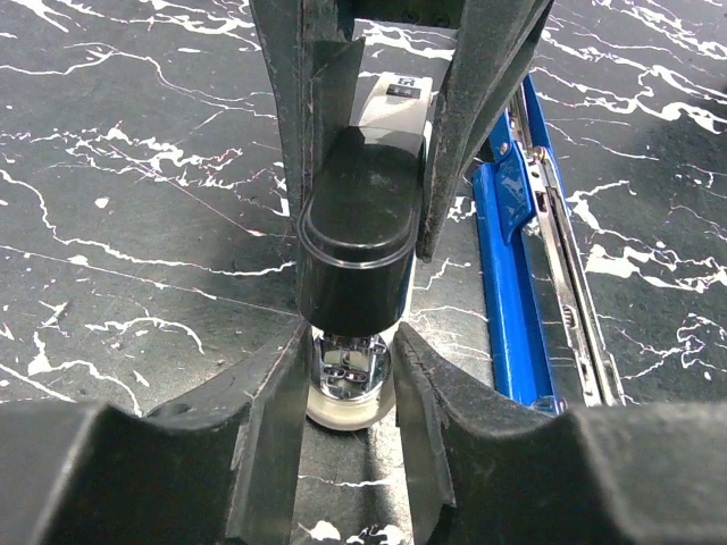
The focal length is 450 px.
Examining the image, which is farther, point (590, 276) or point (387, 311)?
point (590, 276)

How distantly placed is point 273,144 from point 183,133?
0.132 feet

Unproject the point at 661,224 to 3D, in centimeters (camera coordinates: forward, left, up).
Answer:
(24.7, -17.1, 2.9)

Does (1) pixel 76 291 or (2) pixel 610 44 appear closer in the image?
(1) pixel 76 291

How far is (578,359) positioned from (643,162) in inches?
7.05

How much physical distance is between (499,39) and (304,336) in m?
0.095

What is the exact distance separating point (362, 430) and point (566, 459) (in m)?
0.128

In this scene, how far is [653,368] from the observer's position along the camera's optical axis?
0.198 metres

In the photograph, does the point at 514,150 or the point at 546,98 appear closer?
the point at 514,150

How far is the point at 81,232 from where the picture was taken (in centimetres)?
16.8

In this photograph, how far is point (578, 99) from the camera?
287mm

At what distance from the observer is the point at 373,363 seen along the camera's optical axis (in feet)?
0.468

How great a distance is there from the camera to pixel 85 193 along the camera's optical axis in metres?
0.176

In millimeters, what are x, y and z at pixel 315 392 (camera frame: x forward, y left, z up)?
(149, 13, -39)

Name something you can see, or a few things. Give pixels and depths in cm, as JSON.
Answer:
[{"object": "blue stapler", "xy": [506, 285], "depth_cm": 19.0}, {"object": "black stapler", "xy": [354, 243], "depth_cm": 9.2}]

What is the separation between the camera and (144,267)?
16.6cm

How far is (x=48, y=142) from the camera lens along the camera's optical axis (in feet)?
0.600

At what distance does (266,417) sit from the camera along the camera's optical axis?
0.283ft
